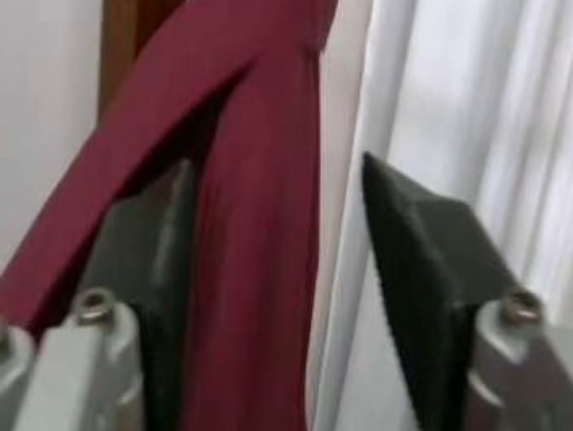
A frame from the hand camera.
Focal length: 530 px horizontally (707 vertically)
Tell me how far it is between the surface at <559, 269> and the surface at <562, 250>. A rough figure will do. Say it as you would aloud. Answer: Thirteen millimetres.
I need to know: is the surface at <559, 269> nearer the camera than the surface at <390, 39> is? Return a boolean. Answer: True
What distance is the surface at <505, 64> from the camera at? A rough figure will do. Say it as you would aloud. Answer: Four hundred eighty-eight millimetres.
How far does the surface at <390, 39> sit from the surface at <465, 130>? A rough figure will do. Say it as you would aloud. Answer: One hundred five millimetres.
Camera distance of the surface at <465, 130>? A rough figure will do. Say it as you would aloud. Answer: Five hundred twenty-one millimetres.
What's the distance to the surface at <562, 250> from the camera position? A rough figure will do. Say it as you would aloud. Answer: Four hundred eighty millimetres.
